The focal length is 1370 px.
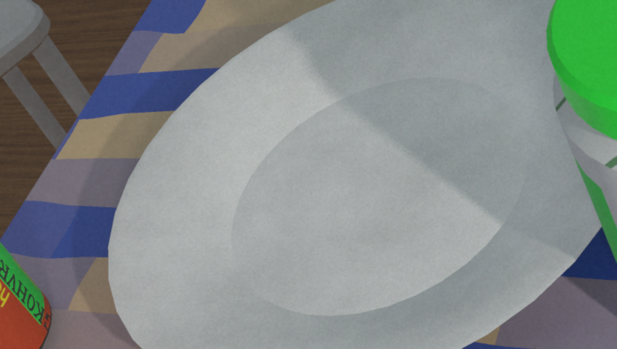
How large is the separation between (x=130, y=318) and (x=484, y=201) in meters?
0.125

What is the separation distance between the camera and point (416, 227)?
45.8cm

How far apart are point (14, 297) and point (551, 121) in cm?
19.6

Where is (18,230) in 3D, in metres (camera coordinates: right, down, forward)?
(-0.117, 0.023, 0.557)

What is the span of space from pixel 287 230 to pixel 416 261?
57 mm

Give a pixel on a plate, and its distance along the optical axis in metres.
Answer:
(356,186), 0.485 metres

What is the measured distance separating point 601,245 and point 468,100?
8.9 cm

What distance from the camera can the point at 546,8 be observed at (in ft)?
1.607

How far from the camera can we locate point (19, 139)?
7.670 feet

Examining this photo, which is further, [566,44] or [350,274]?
[350,274]

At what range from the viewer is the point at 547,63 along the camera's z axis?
477 millimetres

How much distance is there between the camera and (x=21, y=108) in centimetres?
240.5

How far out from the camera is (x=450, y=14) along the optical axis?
51.6 centimetres

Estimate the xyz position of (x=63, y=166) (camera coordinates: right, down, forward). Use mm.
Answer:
(-102, -4, 575)

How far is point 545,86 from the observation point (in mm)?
472

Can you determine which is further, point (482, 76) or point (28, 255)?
point (28, 255)

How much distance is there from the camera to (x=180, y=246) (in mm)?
490

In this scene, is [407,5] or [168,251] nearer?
[168,251]
